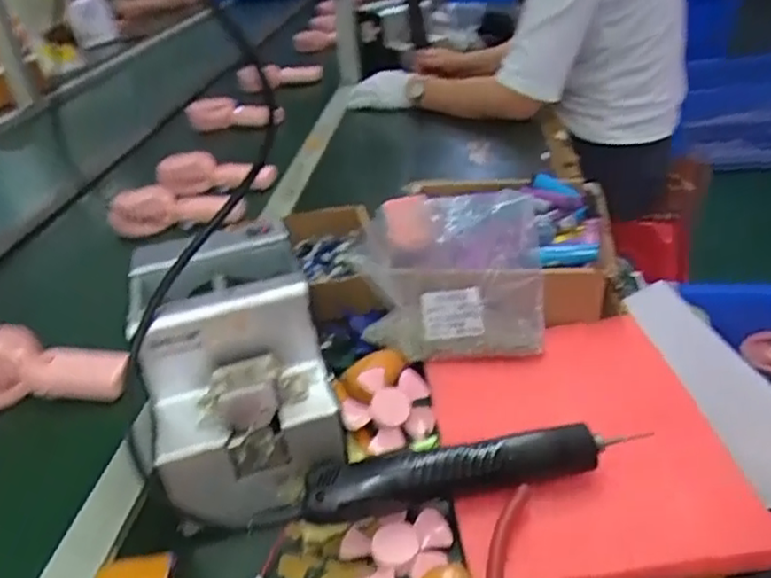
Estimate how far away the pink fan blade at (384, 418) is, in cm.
54.6
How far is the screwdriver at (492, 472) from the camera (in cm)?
46.8
